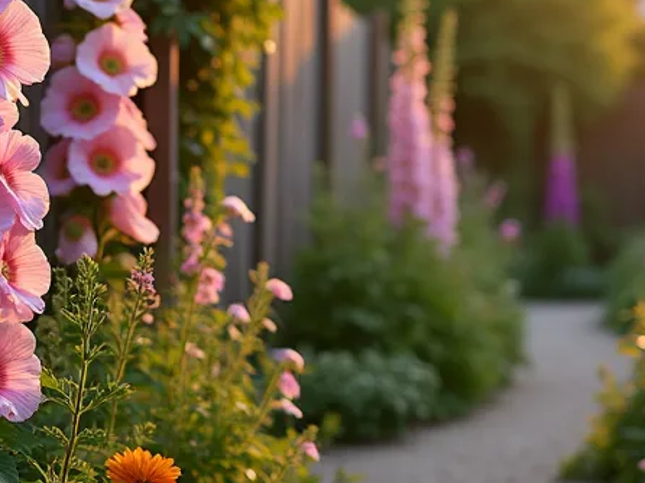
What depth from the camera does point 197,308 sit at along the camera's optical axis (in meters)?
4.32

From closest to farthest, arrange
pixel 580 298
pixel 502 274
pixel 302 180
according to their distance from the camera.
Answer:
pixel 302 180 < pixel 502 274 < pixel 580 298

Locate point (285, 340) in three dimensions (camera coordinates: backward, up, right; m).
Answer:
(-7.58, -0.54, -0.20)

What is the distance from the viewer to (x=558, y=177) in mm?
14988

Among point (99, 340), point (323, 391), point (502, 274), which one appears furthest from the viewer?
point (502, 274)

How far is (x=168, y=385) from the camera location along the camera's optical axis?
3682mm

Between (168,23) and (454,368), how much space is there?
12.6 feet

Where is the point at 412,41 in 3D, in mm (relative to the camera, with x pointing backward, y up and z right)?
(-8698, 1287, 579)

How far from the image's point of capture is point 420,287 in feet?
26.3

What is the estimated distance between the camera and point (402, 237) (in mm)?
8300

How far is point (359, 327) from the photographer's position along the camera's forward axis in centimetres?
762

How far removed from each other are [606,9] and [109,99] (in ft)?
39.9

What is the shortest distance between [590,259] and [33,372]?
13.9 metres

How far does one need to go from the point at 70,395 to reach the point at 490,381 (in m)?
5.46

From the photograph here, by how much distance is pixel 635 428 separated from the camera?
5.38m

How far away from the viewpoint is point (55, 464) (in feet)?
9.35

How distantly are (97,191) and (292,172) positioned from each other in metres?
4.23

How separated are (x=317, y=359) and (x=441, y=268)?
1403 millimetres

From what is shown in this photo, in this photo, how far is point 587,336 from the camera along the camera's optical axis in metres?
11.1

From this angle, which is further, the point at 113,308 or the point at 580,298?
the point at 580,298

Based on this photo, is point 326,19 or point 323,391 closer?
point 323,391

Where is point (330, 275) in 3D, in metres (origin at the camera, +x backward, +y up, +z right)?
(-7.63, -0.19, 0.05)

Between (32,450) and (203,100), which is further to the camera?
(203,100)
